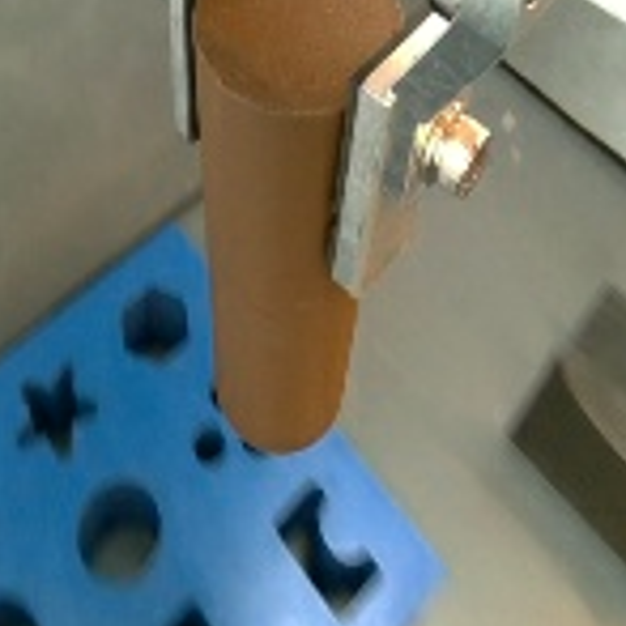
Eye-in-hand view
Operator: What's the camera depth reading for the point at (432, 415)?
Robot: ~17.8 in
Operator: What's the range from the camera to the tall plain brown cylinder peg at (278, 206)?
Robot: ~5.3 in
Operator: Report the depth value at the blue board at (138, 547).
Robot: ~14.7 in
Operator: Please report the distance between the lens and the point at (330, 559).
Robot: ~13.9 in
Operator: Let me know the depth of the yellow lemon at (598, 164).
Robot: not in this picture
